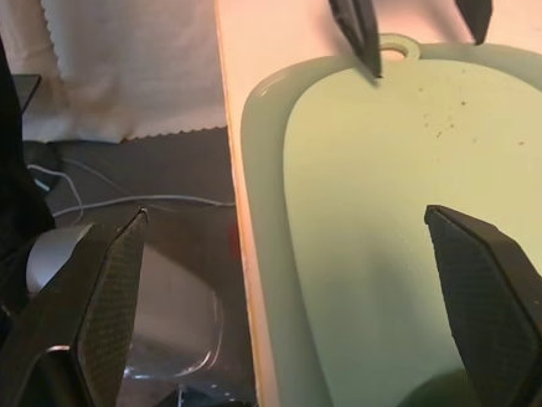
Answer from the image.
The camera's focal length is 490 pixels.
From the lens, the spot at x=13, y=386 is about seventy millimetres away.
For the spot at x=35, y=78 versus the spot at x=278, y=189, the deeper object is the spot at x=35, y=78.
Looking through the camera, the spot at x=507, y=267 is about ninety-seven millimetres away.
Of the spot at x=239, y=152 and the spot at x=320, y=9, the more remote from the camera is the spot at x=320, y=9.
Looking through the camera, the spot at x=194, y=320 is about four hundred twenty-six millimetres away.
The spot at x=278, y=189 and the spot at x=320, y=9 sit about one hundred eighty-three millimetres from each other.
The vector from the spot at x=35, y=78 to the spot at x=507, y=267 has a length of one thousand three hundred twenty-six millimetres.
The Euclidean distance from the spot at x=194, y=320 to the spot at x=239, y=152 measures two hundred four millimetres.
